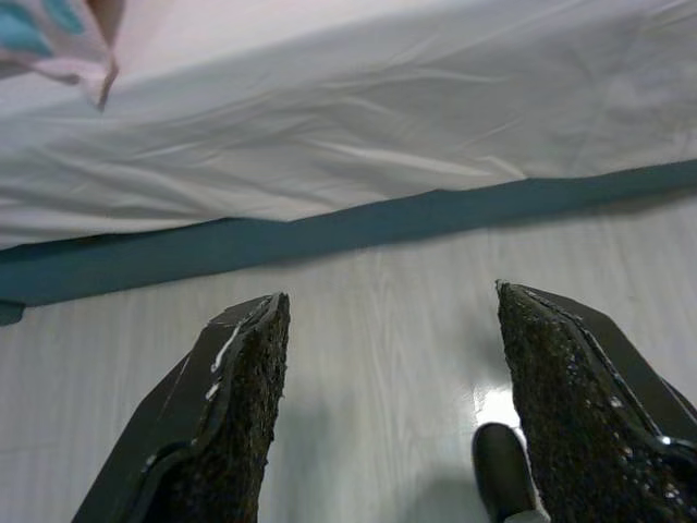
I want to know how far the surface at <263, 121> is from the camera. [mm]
The depth is 397 mm.
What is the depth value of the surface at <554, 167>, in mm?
Roughly 493 mm.
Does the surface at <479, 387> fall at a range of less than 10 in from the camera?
No
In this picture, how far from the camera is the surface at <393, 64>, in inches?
It's roughly 14.1 in from the lens.
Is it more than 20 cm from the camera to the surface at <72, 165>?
Yes
